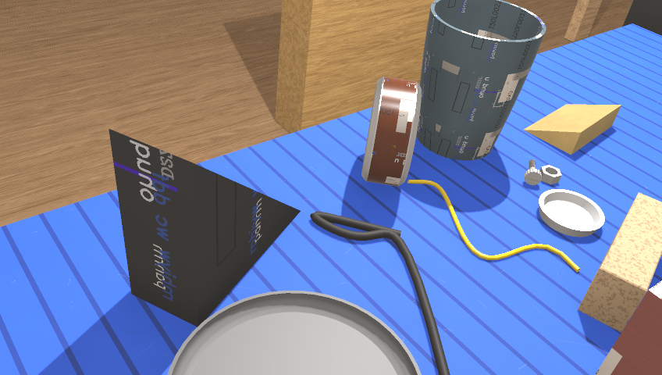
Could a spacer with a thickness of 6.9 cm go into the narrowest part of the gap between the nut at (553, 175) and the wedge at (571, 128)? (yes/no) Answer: no
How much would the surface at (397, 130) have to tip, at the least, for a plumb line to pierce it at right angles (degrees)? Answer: 57
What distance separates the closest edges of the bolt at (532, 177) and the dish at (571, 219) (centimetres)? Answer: 1.5
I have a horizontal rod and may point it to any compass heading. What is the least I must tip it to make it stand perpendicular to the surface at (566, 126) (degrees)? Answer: 64
